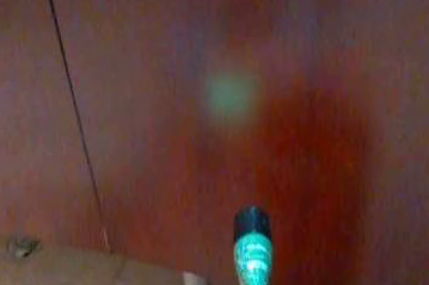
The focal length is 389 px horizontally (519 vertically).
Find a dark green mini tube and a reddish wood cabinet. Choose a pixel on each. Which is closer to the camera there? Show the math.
Dark green mini tube: pixel (253, 267), depth ≈ 21.1 cm
Reddish wood cabinet: pixel (388, 128), depth ≈ 41.1 cm
Depths: 21.1 < 41.1
Answer: dark green mini tube
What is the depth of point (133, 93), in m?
0.485
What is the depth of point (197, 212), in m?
0.542
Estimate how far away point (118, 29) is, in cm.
45.2
